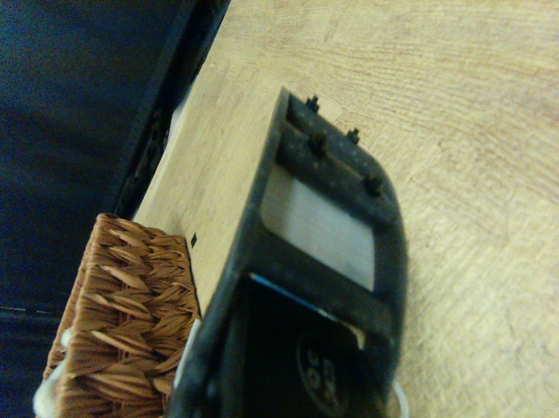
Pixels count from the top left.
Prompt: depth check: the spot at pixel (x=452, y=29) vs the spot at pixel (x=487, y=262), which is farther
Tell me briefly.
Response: That's the spot at pixel (x=452, y=29).

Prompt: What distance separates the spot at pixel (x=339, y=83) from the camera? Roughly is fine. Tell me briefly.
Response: About 166mm from the camera.

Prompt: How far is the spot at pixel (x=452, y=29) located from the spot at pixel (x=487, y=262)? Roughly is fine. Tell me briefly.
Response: 105mm or so.

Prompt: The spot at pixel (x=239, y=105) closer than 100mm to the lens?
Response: no

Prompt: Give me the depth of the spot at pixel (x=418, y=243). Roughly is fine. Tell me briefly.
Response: About 110mm from the camera.

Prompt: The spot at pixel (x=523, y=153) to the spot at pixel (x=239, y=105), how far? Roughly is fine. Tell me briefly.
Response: It comes to 238mm.

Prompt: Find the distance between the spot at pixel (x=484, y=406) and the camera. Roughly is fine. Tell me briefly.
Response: Its depth is about 85mm.

